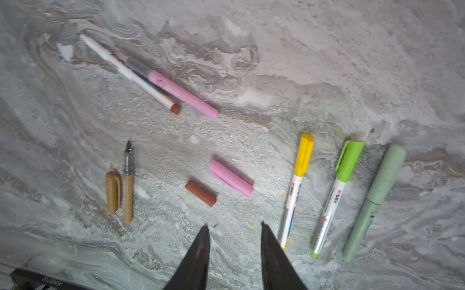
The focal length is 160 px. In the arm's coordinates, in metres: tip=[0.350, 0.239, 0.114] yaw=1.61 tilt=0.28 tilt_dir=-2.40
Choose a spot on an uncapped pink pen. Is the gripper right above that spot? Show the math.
Uncapped pink pen: pixel (181, 94)
Where the gripper would land: (247, 164)
Offset right in the picture ≈ -0.069 m
Offset up in the picture ≈ 0.074 m
Picture right, in the arm's axes = (cos(yaw), sin(yaw)) = (cos(1.61), sin(1.61)) = (-0.039, 0.999)
Picture up, in the arm's axes = (-sin(yaw), cos(yaw)) = (-0.999, -0.039)
Move = offset right * picture right + offset up * picture up = -0.069 * (-0.039, 0.999) + 0.074 * (-0.999, -0.039) = (-0.071, -0.072) m
Target = tip + move = (0.350, 0.239) + (-0.071, -0.072) = (0.279, 0.167) m
Distance to move = sqrt((-0.071)^2 + (-0.072)^2) = 0.101 m
Lined up (within 0.02 m)? 0.101 >= 0.02, so no
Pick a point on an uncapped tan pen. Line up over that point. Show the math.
Uncapped tan pen: pixel (128, 196)
Where the gripper would land: (247, 164)
Offset right in the picture ≈ -0.160 m
Offset up in the picture ≈ -0.051 m
Picture right, in the arm's axes = (cos(yaw), sin(yaw)) = (cos(1.61), sin(1.61)) = (-0.039, 0.999)
Picture up, in the arm's axes = (-sin(yaw), cos(yaw)) = (-0.999, -0.039)
Move = offset right * picture right + offset up * picture up = -0.160 * (-0.039, 0.999) + (-0.051) * (-0.999, -0.039) = (0.057, -0.158) m
Target = tip + move = (0.350, 0.239) + (0.057, -0.158) = (0.407, 0.081) m
Distance to move = sqrt(0.057^2 + (-0.158)^2) = 0.168 m
Already lined up (within 0.02 m)? 0.168 >= 0.02, so no
